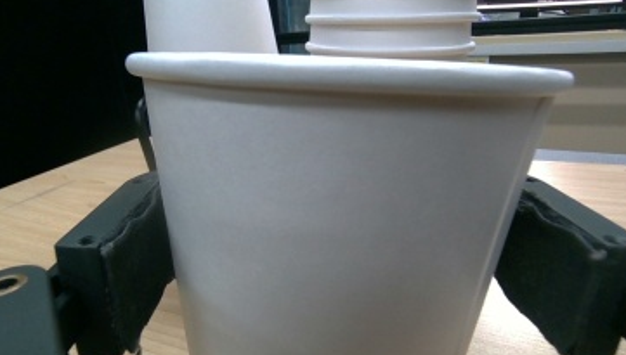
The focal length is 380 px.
From the lens, the spot at <366, 224> is about 0.048 m away.
The spot at <366, 224> lies at a distance from the spot at <32, 82> of about 1.301 m.
The actual distance between the spot at <14, 23> and the spot at <28, 210> is close to 0.882 m.
The spot at <113, 92> appears at a camera distance of 1.292 m.
The scene depth at the spot at <23, 232> is 0.348 m.
For the spot at <422, 191> versus the spot at <14, 23>, the deeper object is the spot at <14, 23>.
Depth-wise, of the spot at <28, 210> and the spot at <32, 82>, the nearer is the spot at <28, 210>.
